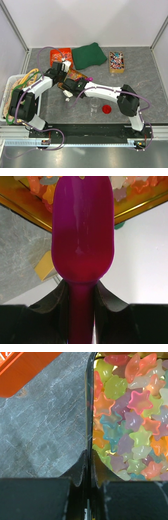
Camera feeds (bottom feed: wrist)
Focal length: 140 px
Question: So which is further, the surface at 110,444 or the surface at 63,509?
Answer: The surface at 110,444, it's more distant.

Question: If I drew a straight line from the candies @ 143,414 to the surface at 110,444, how long would it be in centimeters?
Answer: About 4.9 cm, straight-line.

Question: the surface at 99,407 or the surface at 68,419 nearer to camera
Answer: The surface at 99,407 is closest.

Question: Tell me if the candies @ 143,414 is nearer to the camera than 40 cm. Write 1 for yes and 0 for no.
Answer: 1

Question: how far is the surface at 88,467 from the surface at 141,476 in real life
Measure in centimeters.
Answer: I'd say 9.5 cm.

Question: In this picture, how far from the camera is the surface at 141,476 in centimeters?
Answer: I'd say 16.2 cm.

Question: Checking: how far is the surface at 149,357 from my camera right now in centimeters?
Answer: The depth is 13.4 cm.

